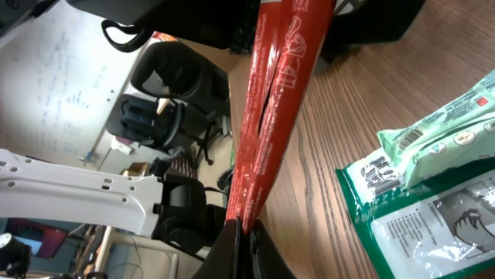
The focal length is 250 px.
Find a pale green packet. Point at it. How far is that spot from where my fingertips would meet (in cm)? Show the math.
Where the fingertips would meet: at (244, 231), depth: about 9.5 cm
Pale green packet: at (449, 139), depth: about 19.5 cm
Forward = object depth - fingertip depth = 19.5 - 9.5 = 10.0 cm
Right of the fingertips: about 16.1 cm
Down from the fingertips: about -3.5 cm
Straight-line distance = sqrt(forward^2 + right^2 + down^2) = sqrt(10.0^2 + 16.1^2 + (-3.5)^2) = 19.3 cm
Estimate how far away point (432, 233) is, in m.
0.211
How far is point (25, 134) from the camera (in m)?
3.154
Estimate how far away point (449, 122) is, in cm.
19.7
